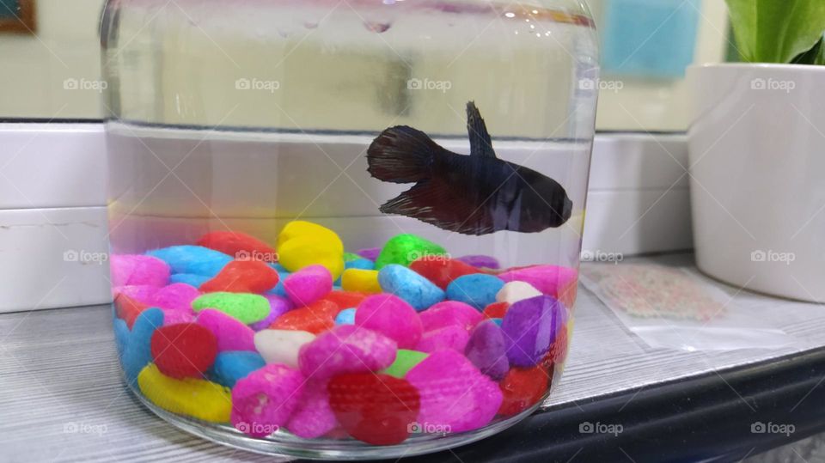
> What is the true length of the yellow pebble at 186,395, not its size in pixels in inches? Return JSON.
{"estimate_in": 0.9}
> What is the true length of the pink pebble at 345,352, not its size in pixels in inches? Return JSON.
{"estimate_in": 0.8}
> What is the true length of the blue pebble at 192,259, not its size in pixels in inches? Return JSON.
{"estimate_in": 0.8}
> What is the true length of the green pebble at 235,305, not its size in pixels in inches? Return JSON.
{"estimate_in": 0.7}
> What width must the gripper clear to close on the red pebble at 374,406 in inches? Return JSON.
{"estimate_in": 0.6}
